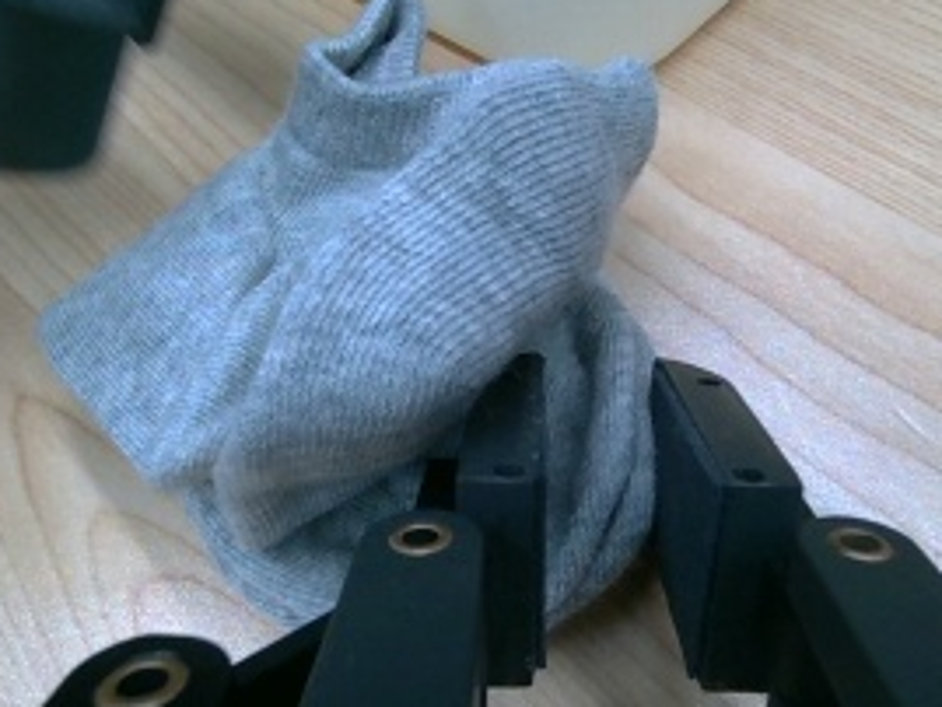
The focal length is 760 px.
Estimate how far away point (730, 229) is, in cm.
13.4
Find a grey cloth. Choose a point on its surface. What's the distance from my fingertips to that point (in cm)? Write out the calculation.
Where the fingertips would meet: pixel (595, 443), depth ≈ 11.2 cm
Grey cloth: pixel (330, 292), depth ≈ 8.0 cm
Ahead = object depth - fingertip depth = 8.0 - 11.2 = -3.2 cm
Right of the fingertips ≈ -3.0 cm
Down from the fingertips ≈ -1.8 cm
Total distance = √(ahead² + right² + down²) = √((-3.2)² + (-3.0)² + (-1.8)²) = 4.7 cm
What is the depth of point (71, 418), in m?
0.129
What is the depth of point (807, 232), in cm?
13.2
